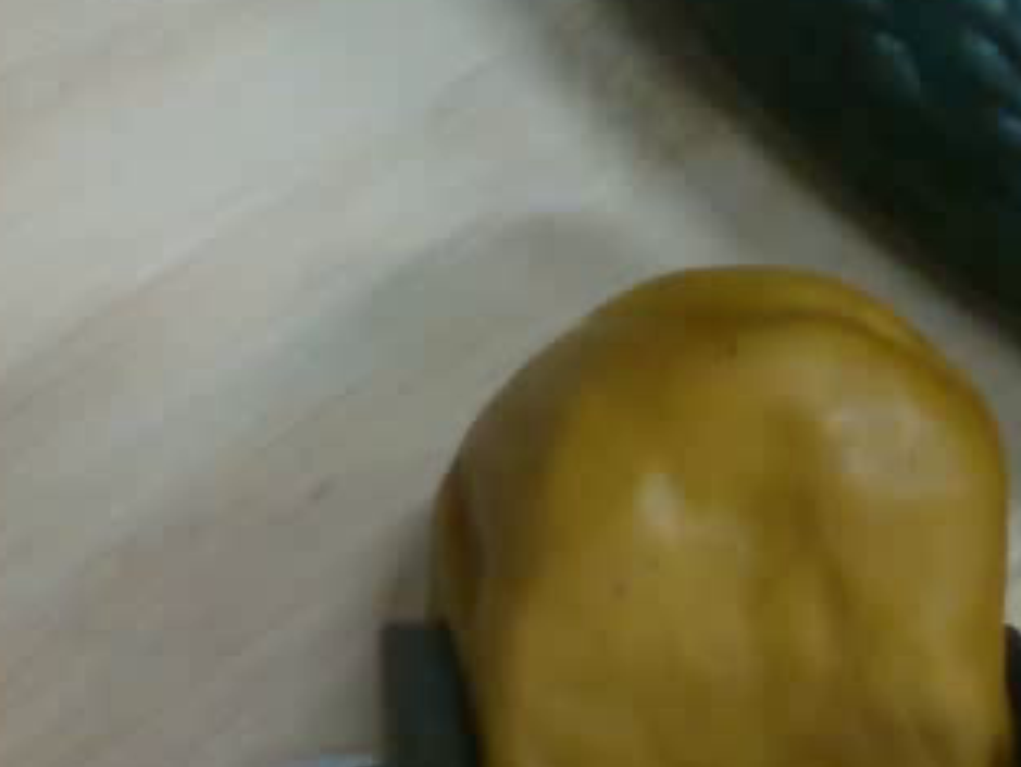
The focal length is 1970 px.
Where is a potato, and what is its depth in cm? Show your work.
Position in the image: (738, 647)
Edges: (462, 656), (1004, 643)
Apparent size = sqrt((1004 - 462)^2 + (656 - 643)^2) = 542 px
Physical size: about 4.4 cm
Distance from the camera = focal length * physical size / apparent size = 1970 * 4.4 / 542 = 16.0 cm
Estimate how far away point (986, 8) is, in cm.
20.6
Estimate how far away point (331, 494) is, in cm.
22.7
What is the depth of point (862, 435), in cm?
16.3
